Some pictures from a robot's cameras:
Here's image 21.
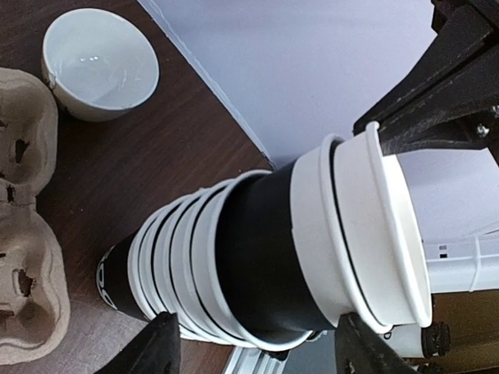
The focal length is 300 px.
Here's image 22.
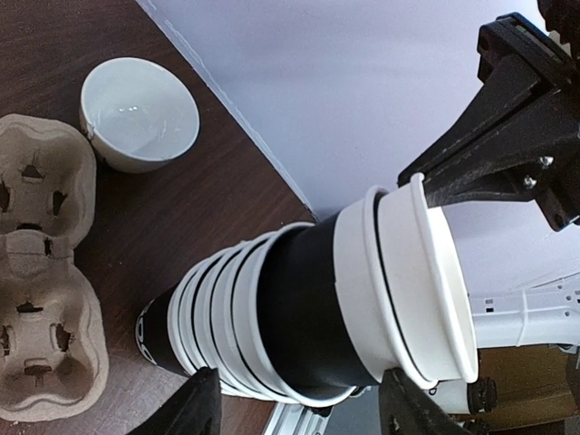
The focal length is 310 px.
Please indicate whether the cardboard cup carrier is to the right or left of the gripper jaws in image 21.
left

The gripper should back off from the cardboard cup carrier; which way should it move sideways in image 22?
right

